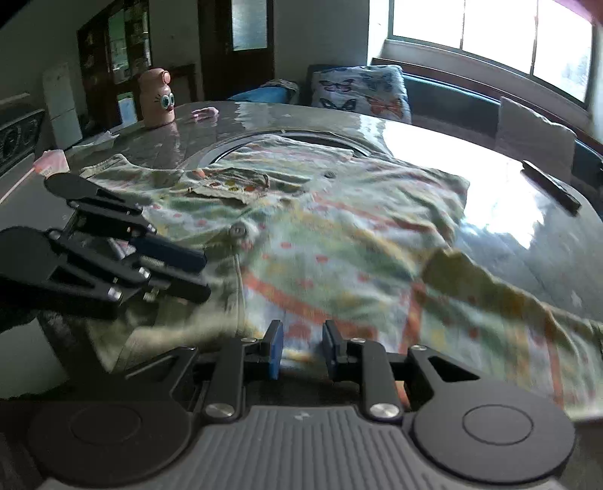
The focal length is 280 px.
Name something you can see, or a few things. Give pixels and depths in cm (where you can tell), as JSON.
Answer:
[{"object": "turntable ring", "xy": [241, 143]}, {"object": "pink bottle toy", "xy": [156, 98], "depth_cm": 52.5}]

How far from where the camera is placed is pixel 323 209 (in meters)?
0.277

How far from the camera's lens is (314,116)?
579 mm

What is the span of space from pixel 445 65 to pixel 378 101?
3.622 ft

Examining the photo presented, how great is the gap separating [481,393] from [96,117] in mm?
5160

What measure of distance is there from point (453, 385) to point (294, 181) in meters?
0.305

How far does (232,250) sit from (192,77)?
2.953 m

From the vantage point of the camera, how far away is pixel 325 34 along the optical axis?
1.582m

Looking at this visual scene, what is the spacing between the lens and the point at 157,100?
52.8cm

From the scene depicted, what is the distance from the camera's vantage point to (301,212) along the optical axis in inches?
10.67

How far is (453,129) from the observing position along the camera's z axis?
4.910 ft

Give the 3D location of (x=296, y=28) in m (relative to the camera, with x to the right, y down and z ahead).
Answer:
(-0.047, -1.817, 1.619)

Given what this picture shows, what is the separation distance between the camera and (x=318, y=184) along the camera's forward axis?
1.043 feet

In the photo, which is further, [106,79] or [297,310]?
[106,79]

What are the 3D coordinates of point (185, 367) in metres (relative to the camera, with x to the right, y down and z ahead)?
(-0.035, 0.032, 0.074)

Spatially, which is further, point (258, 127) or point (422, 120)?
point (422, 120)

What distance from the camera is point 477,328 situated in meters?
0.172

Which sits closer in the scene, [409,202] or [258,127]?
[409,202]
